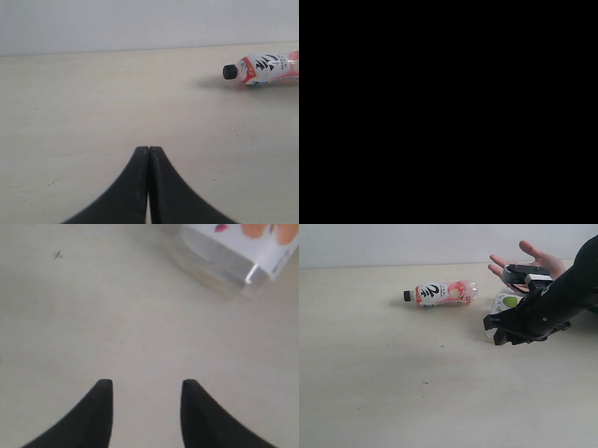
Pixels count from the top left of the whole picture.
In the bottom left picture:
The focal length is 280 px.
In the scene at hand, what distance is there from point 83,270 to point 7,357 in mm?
107

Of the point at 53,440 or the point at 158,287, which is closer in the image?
the point at 53,440

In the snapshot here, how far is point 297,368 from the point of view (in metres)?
0.193

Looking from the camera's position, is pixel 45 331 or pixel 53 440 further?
pixel 45 331

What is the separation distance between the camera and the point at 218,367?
20.6 cm

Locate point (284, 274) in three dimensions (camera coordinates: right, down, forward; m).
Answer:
(0.094, -0.043, 0.194)

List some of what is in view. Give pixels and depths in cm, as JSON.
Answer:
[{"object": "butterfly label", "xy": [243, 238], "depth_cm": 14.1}]

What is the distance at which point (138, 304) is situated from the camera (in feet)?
0.724

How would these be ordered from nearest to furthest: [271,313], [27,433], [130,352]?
[271,313] → [130,352] → [27,433]

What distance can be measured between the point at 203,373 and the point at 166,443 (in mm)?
60

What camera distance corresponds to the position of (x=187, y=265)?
211mm

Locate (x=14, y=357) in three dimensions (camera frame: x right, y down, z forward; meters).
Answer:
(-0.121, 0.019, 0.249)

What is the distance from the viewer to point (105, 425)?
0.104 m

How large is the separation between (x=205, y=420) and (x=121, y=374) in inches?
5.66

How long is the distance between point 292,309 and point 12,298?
23.0cm

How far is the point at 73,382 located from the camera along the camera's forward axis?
235mm

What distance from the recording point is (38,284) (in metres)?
0.243

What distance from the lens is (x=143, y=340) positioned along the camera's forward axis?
22.0 centimetres
